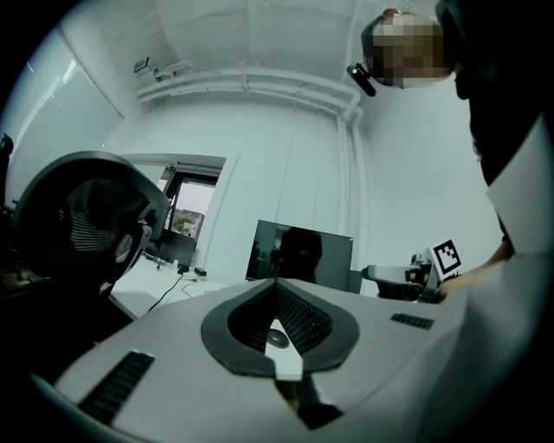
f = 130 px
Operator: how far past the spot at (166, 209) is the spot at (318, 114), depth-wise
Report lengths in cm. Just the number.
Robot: 70.3
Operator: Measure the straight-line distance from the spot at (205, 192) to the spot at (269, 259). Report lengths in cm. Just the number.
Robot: 114.8
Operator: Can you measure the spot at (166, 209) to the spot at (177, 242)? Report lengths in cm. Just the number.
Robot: 26.1
